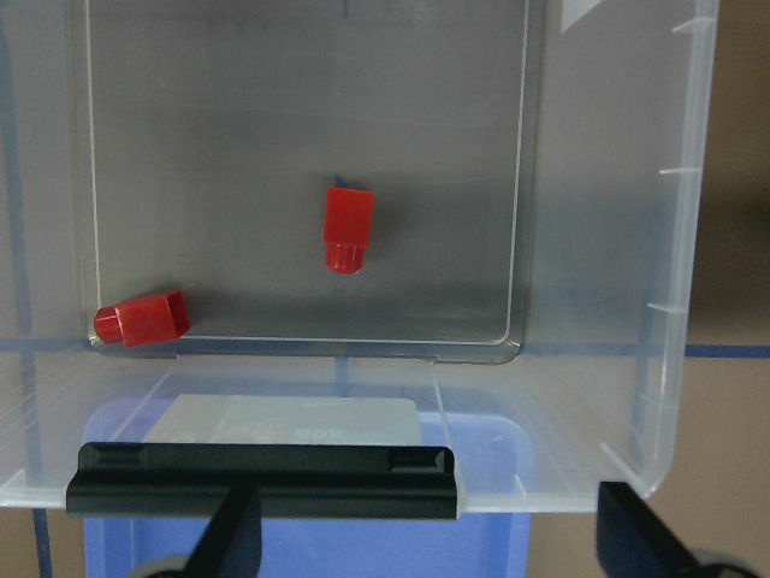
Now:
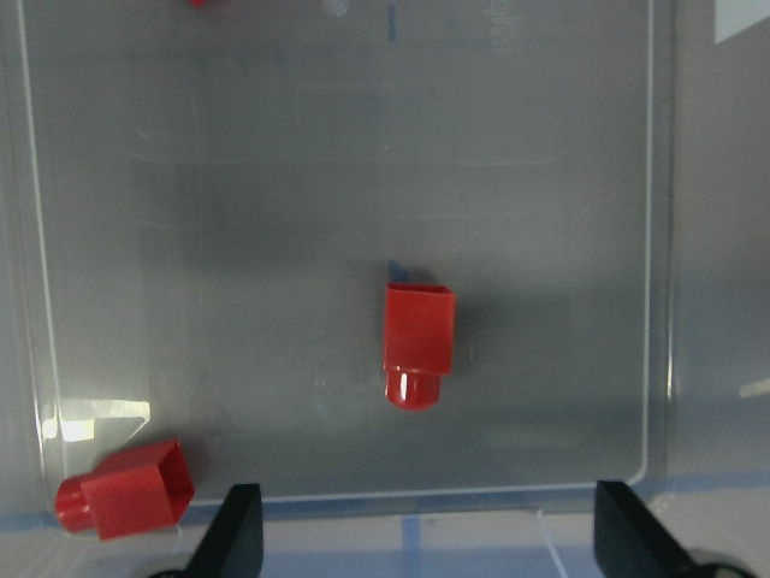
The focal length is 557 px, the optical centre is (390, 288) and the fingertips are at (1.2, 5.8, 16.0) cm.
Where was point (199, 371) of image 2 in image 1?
[198, 244]
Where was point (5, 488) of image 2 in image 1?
[55, 318]
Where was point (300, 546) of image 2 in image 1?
[262, 369]
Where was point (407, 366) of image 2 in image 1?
[339, 241]
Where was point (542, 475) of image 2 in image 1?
[435, 334]
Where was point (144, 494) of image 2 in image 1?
[157, 315]
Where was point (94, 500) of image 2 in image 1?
[123, 316]
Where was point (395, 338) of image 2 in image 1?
[332, 221]
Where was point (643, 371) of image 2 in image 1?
[509, 265]
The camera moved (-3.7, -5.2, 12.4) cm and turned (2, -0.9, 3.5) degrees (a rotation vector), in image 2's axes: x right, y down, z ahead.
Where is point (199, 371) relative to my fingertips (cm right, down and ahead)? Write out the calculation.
In image 1: (198, 244)
Lens distortion: small
Corrected for the turn = (198, 244) rotated by (-2, 0.9, -3.5) degrees = (206, 275)
Disparity in y = 275 - 371 = -96 px
Pixels from centre = 275 - 288 = -13 px
Depth = (focal length * move down - pixels from centre * move ahead) / disparity = (557 * (-5.2) - (-13) * 12.4) / (-96) = (-2896.4 - (-161.2)) / (-96) = -2735.2 / (-96) = 28.5 cm
Right of the camera = (x - centre x) * depth / focal length = (199 - 390) * 28.5 / 557 = -9.8 cm
Down from the camera = (y - centre y) * depth / focal length = (371 - 288) * 28.5 / 557 = 4.2 cm
From the fingertips = (right, down, depth) - fingertips = (-9.8, 4.2, 28.5) - (1.2, 5.8, 16.0) = (-11.0, -1.6, 12.5) cm
Would the fingertips close on that exact spot? no
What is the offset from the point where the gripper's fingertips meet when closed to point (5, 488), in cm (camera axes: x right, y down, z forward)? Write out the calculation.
In image 1: (55, 318)
Lens distortion: small
Corrected for the turn = (55, 318) rotated by (-2, 0.9, -3.5) degrees = (69, 357)
Disparity in y = 357 - 488 = -131 px
Pixels from centre = 357 - 288 = 69 px
Depth = (focal length * move down - pixels from centre * move ahead) / disparity = (557 * (-5.2) - 69 * 12.4) / (-131) = (-2896.4 - 855.6) / (-131) = -3752 / (-131) = 28.6 cm
Right of the camera ≈ -19.9 cm
Down from the camera ≈ 10.4 cm
From the fingertips = (right, down, depth) - fingertips = (-19.9, 10.4, 28.6) - (1.2, 5.8, 16.0) = (-21.1, 4.6, 12.6) cm
Would the fingertips close on that exact spot? no
